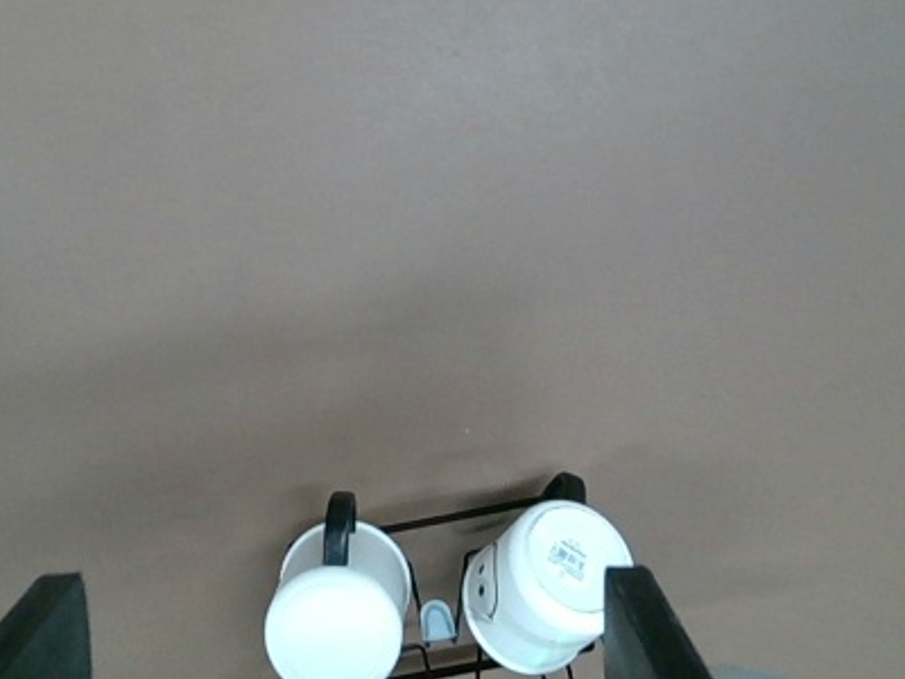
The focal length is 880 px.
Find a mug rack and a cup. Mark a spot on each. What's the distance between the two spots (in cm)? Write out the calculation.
Mug rack: at (437, 619), depth ≈ 57.2 cm
Cup: at (532, 591), depth ≈ 54.9 cm
Gap in the image plane ≈ 6.5 cm
Depth gap = 57.2 - 54.9 = 2.3 cm
Total distance = sqrt(gap in the image plane^2 + depth gap^2) = sqrt(6.5^2 + 2.3^2) = 6.9 cm
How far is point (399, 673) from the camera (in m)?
0.701
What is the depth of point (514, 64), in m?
0.647
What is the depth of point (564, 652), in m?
0.568
